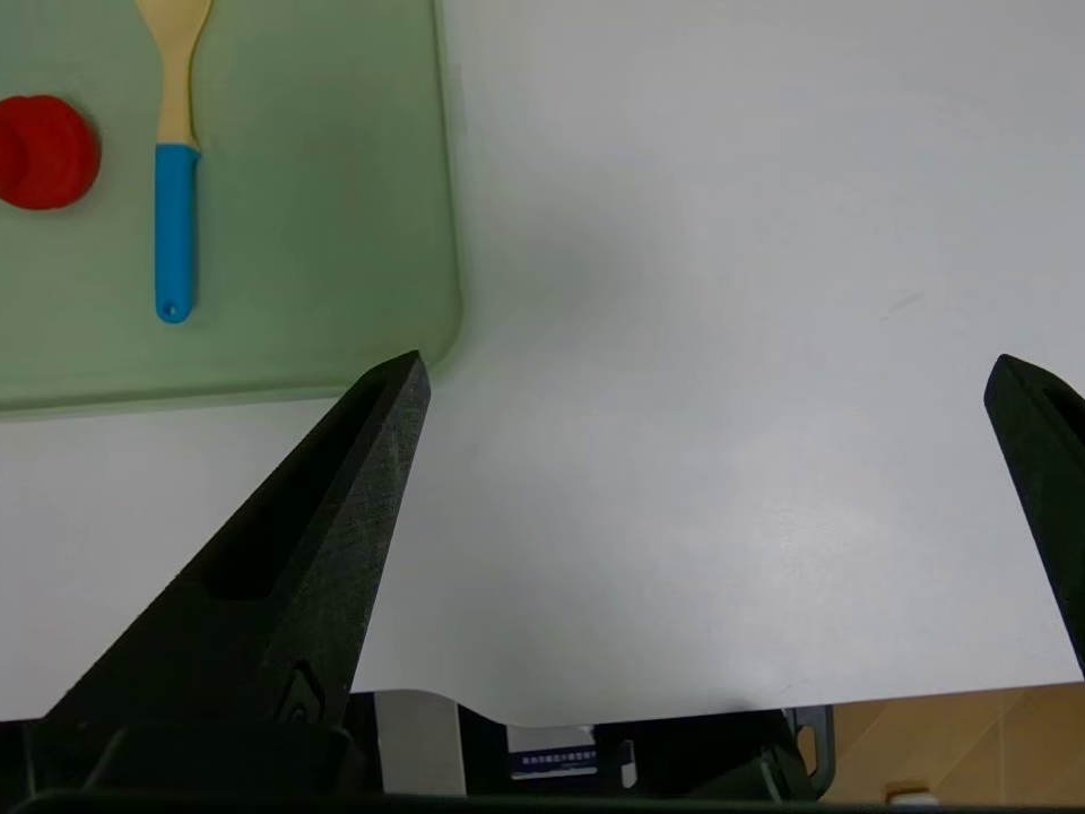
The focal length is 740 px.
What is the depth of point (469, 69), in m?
0.332
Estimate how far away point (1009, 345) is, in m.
0.345
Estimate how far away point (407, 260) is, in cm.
33.3
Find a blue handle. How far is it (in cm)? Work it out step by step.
Pixel: (175, 159)
Endpoints: (175, 322), (177, 144)
Span in pixels = sqrt((177 - 175)^2 + (322 - 144)^2) = 178 px
Physical span: about 7.7 cm
Distance from the camera = focal length * physical span / span in pixels = 740 * 7.7 / 178 = 32.0 cm
